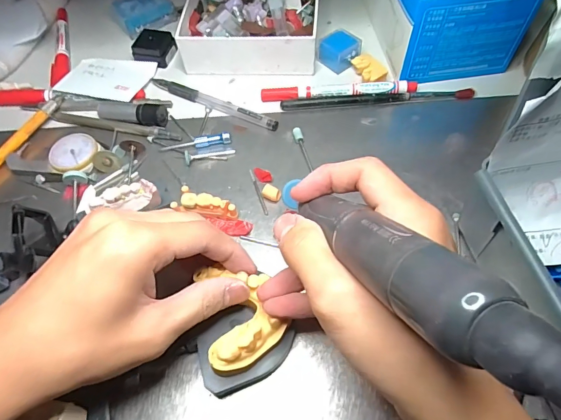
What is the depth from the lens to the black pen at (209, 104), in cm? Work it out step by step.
Opposite edges: (151, 80), (277, 127)
Actual size parallel to the image plane ≈ 12.0 cm
Size in the image = √((277 − 151)² + (127 − 80)²) = 134 px
Focal length ≈ 390 px
Depth = focal length × actual size / size in the image = 390 × 12.0 / 134 = 34.9 cm
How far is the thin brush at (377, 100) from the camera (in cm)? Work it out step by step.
Opposite edges: (279, 105), (475, 92)
Actual size parallel to the image plane ≈ 17.1 cm
Size in the image = √((475 − 279)² + (105 − 92)²) = 196 px
Depth = focal length × actual size / size in the image = 390 × 17.1 / 196 = 34.0 cm
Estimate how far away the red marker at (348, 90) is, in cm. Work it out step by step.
Opposite edges: (260, 95), (418, 85)
Actual size parallel to the image plane ≈ 14.0 cm
Size in the image = √((418 − 260)² + (95 − 85)²) = 158 px
Depth = focal length × actual size / size in the image = 390 × 14.0 / 158 = 34.6 cm
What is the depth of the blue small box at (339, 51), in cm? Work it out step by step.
Opposite edges: (351, 33), (326, 67)
Actual size parallel to the image plane ≈ 3.9 cm
Size in the image = √((351 − 326)² + (67 − 33)²) = 42 px
Depth = focal length × actual size / size in the image = 390 × 3.9 / 42 = 36.2 cm
